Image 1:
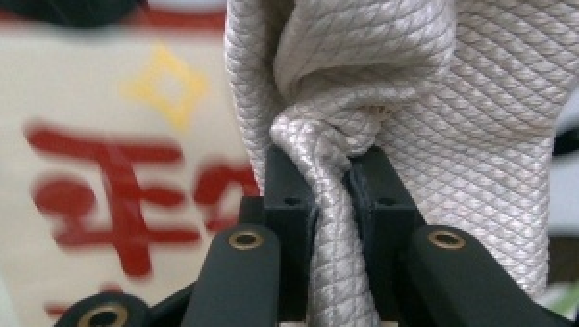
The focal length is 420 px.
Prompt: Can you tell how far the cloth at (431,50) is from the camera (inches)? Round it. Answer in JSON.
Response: {"answer_in": 3}

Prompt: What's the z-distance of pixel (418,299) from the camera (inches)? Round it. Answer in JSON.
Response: {"answer_in": 3}

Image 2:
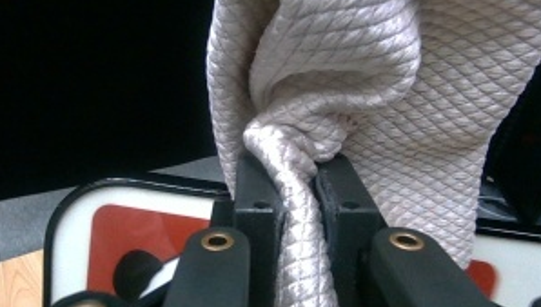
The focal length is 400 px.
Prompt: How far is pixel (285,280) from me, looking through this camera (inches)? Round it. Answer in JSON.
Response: {"answer_in": 3}

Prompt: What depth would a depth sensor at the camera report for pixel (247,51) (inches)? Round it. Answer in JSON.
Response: {"answer_in": 4}

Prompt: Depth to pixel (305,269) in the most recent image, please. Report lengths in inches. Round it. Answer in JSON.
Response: {"answer_in": 3}

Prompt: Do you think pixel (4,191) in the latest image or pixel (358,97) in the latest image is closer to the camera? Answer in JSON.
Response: {"answer": "pixel (358,97) in the latest image"}

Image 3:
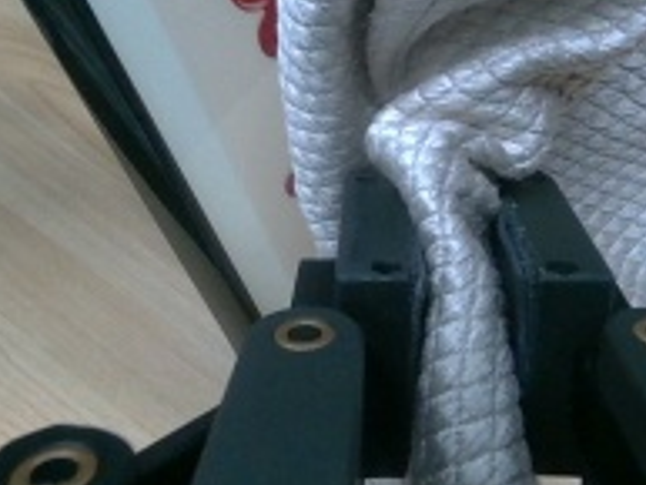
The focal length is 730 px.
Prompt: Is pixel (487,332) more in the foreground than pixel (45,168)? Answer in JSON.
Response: {"answer": true}

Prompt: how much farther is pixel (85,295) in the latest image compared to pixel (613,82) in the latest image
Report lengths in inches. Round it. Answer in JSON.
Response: {"answer_in": 5}

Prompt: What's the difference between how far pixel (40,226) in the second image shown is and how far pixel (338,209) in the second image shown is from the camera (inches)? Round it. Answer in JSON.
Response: {"answer_in": 50}

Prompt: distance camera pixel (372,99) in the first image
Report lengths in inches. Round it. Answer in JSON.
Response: {"answer_in": 4}

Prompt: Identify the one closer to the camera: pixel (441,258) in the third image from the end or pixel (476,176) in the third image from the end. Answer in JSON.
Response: {"answer": "pixel (441,258) in the third image from the end"}

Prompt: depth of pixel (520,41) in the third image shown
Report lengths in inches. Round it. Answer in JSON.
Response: {"answer_in": 3}

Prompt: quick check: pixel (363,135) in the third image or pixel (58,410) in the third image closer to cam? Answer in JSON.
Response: {"answer": "pixel (363,135) in the third image"}

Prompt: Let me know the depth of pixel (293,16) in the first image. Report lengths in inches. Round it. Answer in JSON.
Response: {"answer_in": 3}

